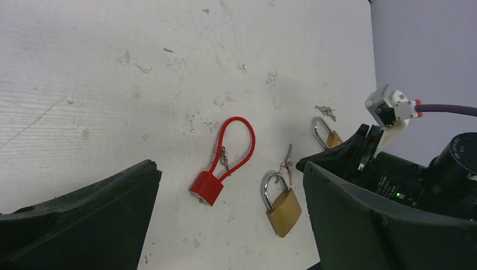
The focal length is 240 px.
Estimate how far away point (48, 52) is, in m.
0.216
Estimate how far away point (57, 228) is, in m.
0.067
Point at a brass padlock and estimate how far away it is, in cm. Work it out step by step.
Pixel: (283, 212)
Endpoints: (268, 174), (291, 228)
Size in pixels = √((291 - 268)² + (228 - 174)²) = 59 px
Actual size ≈ 10.0 cm
Depth = focal length × actual size / size in pixels = 240 × 10.0 / 59 = 40.7 cm
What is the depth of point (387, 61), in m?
0.802
